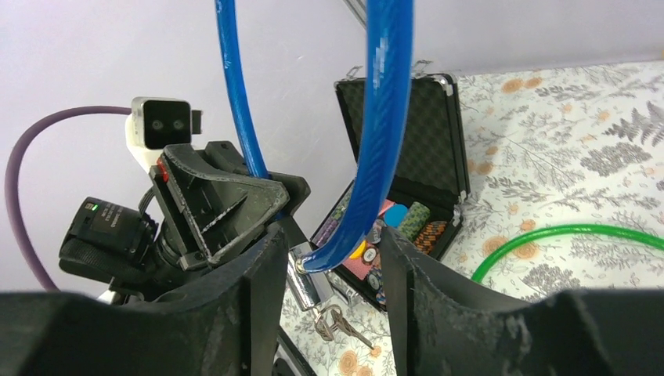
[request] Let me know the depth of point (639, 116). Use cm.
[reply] 47.7 centimeters
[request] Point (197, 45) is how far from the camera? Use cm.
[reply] 64.9 centimeters
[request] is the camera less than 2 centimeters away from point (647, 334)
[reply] no
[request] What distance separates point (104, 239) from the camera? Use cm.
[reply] 27.6 centimeters
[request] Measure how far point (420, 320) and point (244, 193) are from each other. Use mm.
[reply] 171 millimeters
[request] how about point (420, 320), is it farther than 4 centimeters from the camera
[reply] yes
